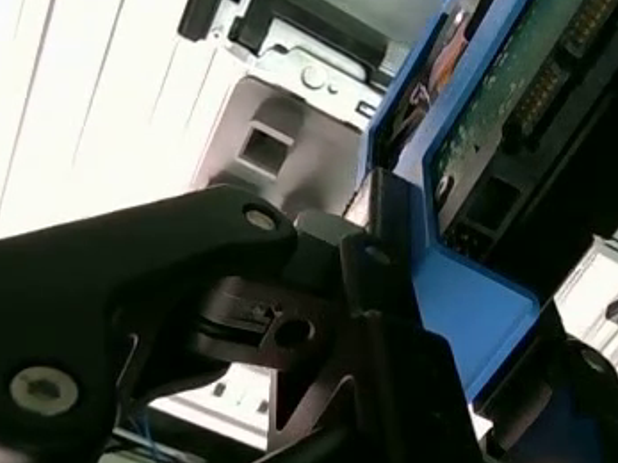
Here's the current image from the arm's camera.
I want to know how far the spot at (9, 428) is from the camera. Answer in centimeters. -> 6.6 cm
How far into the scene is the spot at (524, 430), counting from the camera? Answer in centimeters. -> 11.8 cm
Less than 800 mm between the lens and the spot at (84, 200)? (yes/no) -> yes
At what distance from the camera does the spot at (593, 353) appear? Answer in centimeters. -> 12.3 cm
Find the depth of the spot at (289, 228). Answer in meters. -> 0.113 m
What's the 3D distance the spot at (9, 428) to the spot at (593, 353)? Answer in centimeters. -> 9.8 cm
